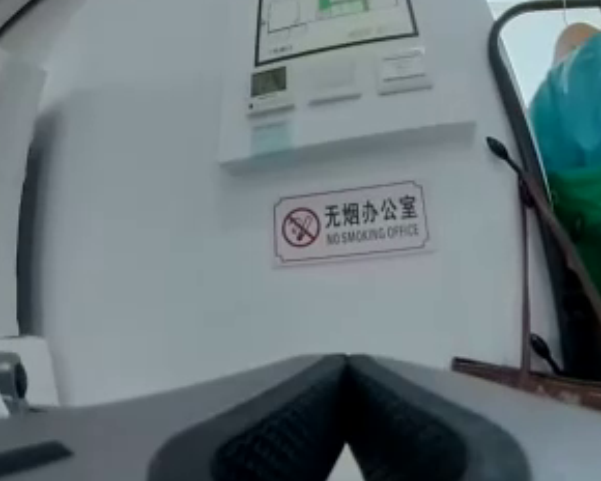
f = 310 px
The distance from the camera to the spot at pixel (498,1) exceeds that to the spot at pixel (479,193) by thirty-three centimetres.
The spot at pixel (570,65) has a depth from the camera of thirty-two centimetres.
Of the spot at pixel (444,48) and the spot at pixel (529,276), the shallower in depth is the spot at pixel (529,276).
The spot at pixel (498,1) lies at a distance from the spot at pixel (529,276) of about one hundred one centimetres.
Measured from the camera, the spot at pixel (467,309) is forty-one centimetres away.
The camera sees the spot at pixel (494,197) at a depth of forty centimetres.
